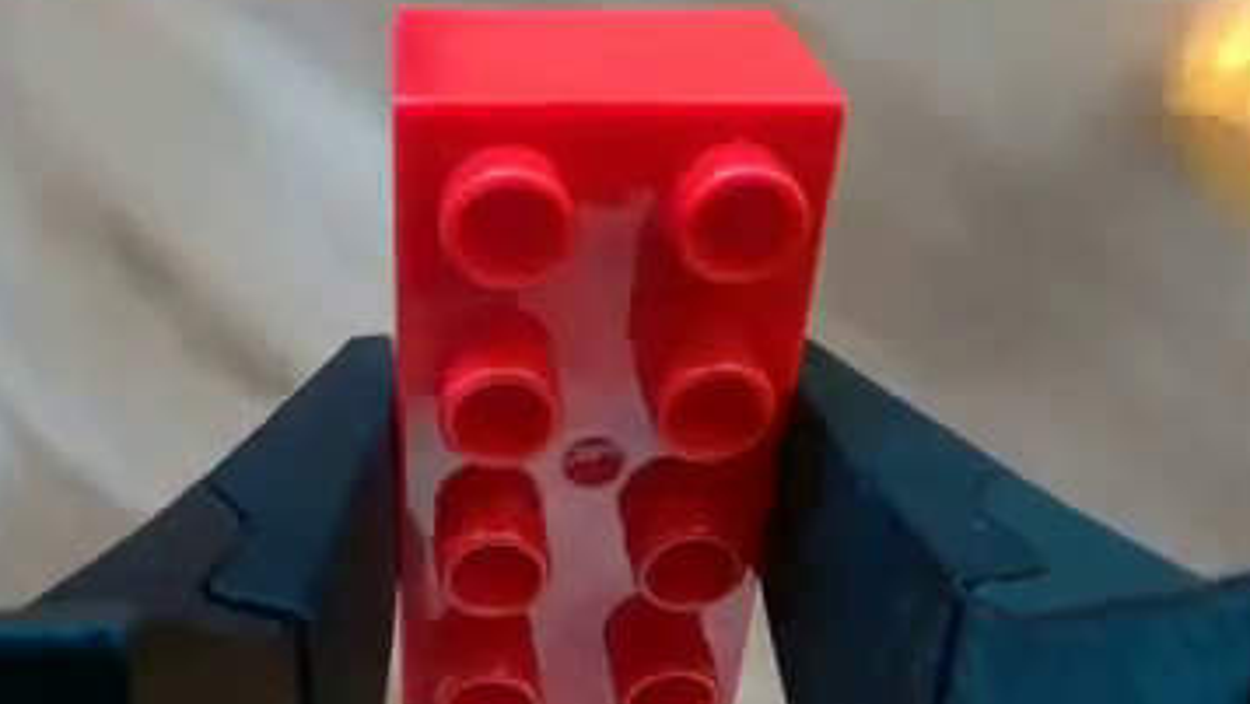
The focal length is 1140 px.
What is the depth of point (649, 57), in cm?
8.2
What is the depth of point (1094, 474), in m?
0.17
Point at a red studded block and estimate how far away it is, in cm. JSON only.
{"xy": [610, 362], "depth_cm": 8.3}
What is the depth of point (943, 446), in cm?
8.0
